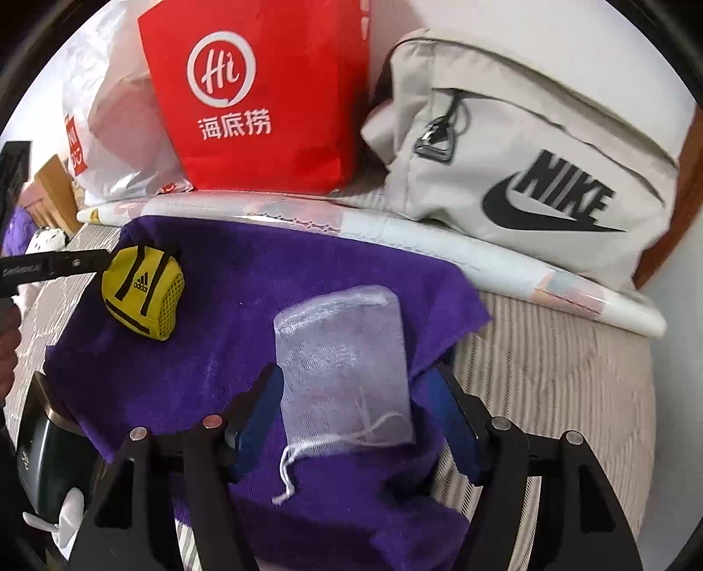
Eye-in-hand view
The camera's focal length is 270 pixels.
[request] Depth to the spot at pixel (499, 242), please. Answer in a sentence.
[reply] In camera coordinates, the spot at pixel (499, 242) has a depth of 19.8 centimetres.
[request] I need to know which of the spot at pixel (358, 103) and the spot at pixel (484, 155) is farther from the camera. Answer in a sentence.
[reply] Comparing how far the spot at pixel (358, 103) and the spot at pixel (484, 155) are from the camera, the farther is the spot at pixel (358, 103).
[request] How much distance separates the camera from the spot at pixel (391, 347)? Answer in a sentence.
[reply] In camera coordinates, the spot at pixel (391, 347) has a depth of 16.9 centimetres.
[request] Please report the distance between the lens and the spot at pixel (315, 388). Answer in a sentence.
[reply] Along the camera's viewing axis, the spot at pixel (315, 388) is 15.9 centimetres out.
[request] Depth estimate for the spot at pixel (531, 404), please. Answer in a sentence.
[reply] The camera is separated from the spot at pixel (531, 404) by 16.2 centimetres.
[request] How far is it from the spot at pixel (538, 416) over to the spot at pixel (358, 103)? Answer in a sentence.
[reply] The vector from the spot at pixel (538, 416) to the spot at pixel (358, 103) has a length of 31.5 centimetres.
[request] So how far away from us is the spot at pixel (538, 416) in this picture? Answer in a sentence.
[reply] The distance between the lens and the spot at pixel (538, 416) is 15.6 centimetres.
